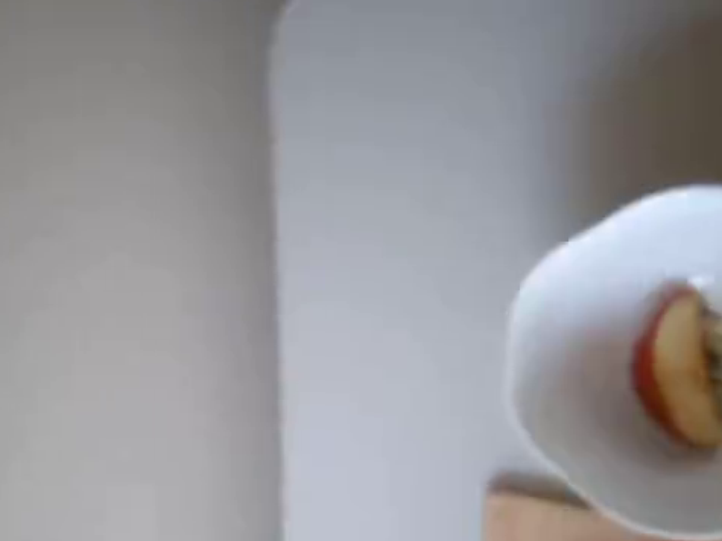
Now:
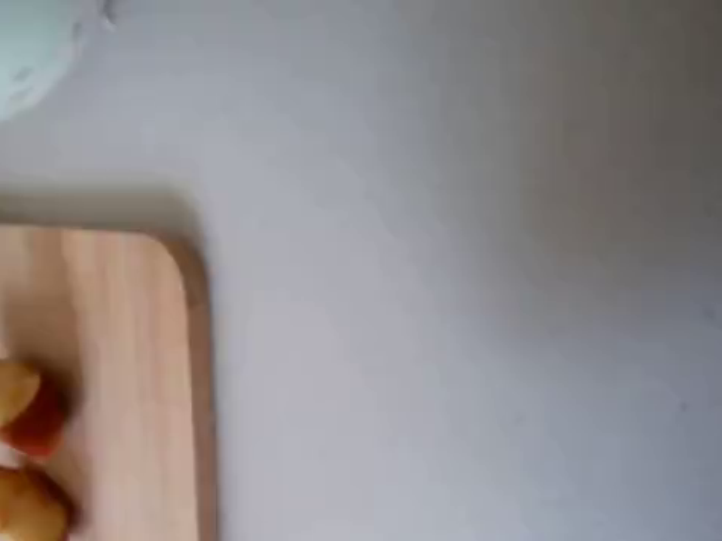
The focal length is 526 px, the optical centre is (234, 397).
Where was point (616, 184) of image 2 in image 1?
out of view
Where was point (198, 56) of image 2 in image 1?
out of view
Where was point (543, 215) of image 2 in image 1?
out of view
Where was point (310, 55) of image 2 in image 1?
out of view
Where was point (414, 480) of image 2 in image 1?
out of view
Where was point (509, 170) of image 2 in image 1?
out of view
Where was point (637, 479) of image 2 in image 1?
out of view
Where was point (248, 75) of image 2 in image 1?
out of view
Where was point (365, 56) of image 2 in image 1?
out of view
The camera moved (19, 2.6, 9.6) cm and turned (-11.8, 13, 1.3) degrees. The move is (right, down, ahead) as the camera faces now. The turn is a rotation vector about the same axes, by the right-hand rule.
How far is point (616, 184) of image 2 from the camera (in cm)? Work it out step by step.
In image 1: out of view, so can't triangulate
Depth: about 8.4 cm
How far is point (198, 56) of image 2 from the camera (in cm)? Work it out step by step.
In image 1: out of view, so can't triangulate
Depth: about 12.7 cm
